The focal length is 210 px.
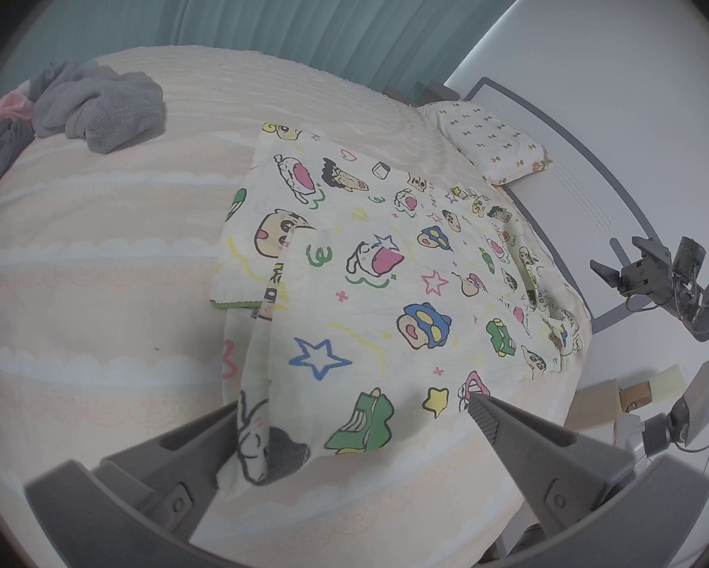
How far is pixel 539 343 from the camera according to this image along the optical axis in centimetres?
23.4

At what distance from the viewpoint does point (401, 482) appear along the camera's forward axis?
0.095 m

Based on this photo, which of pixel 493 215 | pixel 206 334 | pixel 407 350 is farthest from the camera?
pixel 493 215

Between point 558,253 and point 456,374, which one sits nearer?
point 456,374

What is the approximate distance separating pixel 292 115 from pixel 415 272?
1.063 feet

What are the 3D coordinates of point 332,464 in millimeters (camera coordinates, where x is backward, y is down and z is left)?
(-90, 94, 13)

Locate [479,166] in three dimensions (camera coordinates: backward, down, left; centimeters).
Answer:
(-75.5, -50.5, -52.1)

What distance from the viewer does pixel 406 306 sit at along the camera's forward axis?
150 millimetres

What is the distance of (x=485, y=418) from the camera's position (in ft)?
0.222

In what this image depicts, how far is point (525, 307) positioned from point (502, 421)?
0.280 m

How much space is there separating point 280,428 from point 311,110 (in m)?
0.466

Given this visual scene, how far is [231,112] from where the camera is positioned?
8.88 inches

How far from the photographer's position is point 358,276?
0.148 m

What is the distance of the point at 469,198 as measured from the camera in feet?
1.189

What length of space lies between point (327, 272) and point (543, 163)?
121.3cm

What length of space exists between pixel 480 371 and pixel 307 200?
0.709 ft

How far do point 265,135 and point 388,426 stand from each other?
0.279 m

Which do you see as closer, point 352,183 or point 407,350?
point 407,350

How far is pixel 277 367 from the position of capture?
83 mm

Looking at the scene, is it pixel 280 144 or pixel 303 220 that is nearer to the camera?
pixel 303 220

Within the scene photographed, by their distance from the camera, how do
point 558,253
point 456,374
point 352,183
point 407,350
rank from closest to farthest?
point 407,350
point 456,374
point 352,183
point 558,253

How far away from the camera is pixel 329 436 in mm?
82

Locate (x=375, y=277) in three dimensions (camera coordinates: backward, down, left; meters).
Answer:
(-0.154, -0.005, -0.015)
